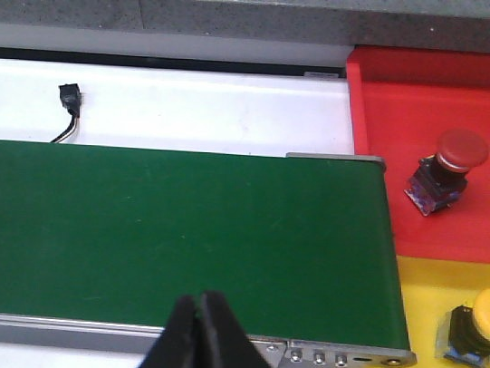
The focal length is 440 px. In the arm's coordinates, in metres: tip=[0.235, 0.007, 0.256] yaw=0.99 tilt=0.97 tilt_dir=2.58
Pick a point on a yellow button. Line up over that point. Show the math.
Yellow button: at (481, 308)
Going straight down, the gripper lands: below the image
Offset right in the image: about 0.167 m
Offset up in the image: about 0.069 m
Image right, in the arm's axes = (cos(yaw), sin(yaw)) = (cos(0.99), sin(0.99)) = (0.549, 0.836)
Image up, in the arm's axes = (-sin(yaw), cos(yaw)) = (-0.836, 0.549)
Move = offset right * image right + offset up * image up = 0.167 * (0.549, 0.836) + 0.069 * (-0.836, 0.549) = (0.034, 0.177) m
Goal = tip + move = (0.235, 0.007) + (0.034, 0.177) = (0.269, 0.184) m
Length of the move = sqrt(0.034^2 + 0.177^2) = 0.180 m
Lined up to begin with (within 0.02 m)? 0.180 >= 0.02, so no
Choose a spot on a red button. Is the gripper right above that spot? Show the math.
Red button: at (463, 150)
Going straight down, the gripper lands: below the image
Offset right in the image: about 0.196 m
Offset up in the image: about 0.194 m
Image right, in the arm's axes = (cos(yaw), sin(yaw)) = (cos(0.99), sin(0.99)) = (0.549, 0.836)
Image up, in the arm's axes = (-sin(yaw), cos(yaw)) = (-0.836, 0.549)
Move = offset right * image right + offset up * image up = 0.196 * (0.549, 0.836) + 0.194 * (-0.836, 0.549) = (-0.055, 0.270) m
Goal = tip + move = (0.235, 0.007) + (-0.055, 0.270) = (0.180, 0.277) m
Length of the move = sqrt((-0.055)^2 + 0.270^2) = 0.276 m
Lined up (within 0.02 m)? 0.276 >= 0.02, so no
